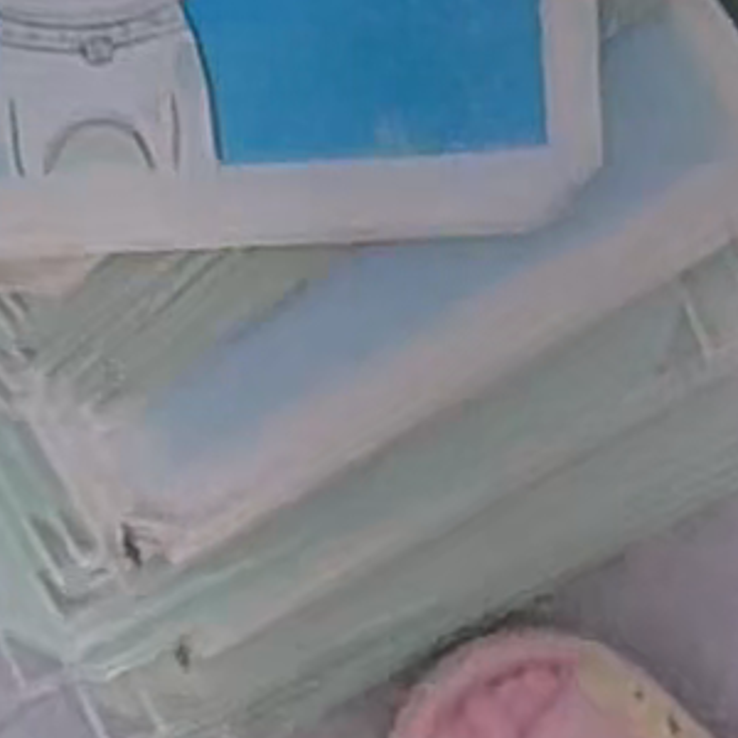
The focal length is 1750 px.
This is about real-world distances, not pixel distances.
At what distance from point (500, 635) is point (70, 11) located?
0.36 meters

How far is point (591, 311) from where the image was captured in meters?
0.78

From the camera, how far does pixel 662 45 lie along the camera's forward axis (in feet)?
2.45

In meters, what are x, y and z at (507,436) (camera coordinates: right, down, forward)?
(0.062, 0.030, 0.793)

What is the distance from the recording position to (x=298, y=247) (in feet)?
2.43

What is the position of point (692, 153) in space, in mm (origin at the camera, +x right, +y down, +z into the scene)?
(140, -93, 760)

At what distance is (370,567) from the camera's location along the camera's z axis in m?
0.81

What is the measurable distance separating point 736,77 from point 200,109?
0.23 meters

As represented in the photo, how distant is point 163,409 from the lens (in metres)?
0.76

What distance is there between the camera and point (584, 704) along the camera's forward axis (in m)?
0.84

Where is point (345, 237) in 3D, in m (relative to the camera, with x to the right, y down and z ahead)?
(-0.010, -0.056, 0.742)

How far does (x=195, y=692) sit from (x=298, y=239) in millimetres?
224

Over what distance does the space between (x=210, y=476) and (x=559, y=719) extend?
0.21 metres

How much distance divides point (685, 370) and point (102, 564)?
27.7cm

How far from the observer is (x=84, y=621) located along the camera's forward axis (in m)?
0.79

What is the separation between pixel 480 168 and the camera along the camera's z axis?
74.1 cm

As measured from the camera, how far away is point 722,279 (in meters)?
0.80

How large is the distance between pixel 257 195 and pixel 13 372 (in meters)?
0.13
